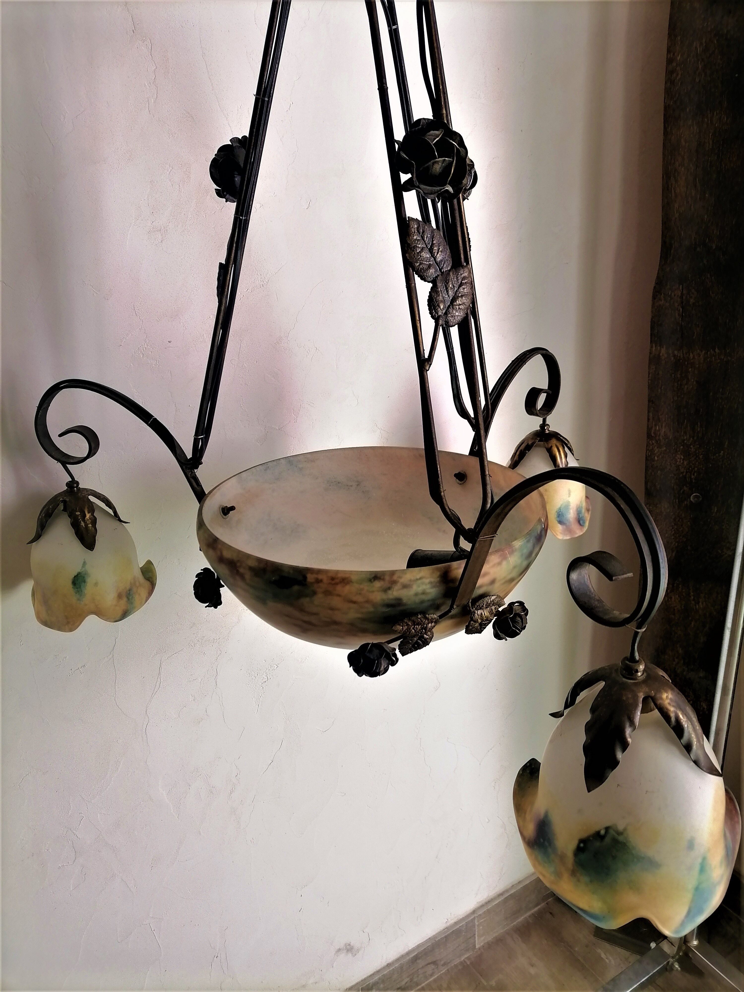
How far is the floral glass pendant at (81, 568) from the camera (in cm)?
81.0
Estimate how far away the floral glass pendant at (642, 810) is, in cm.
48.1
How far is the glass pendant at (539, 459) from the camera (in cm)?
102.8
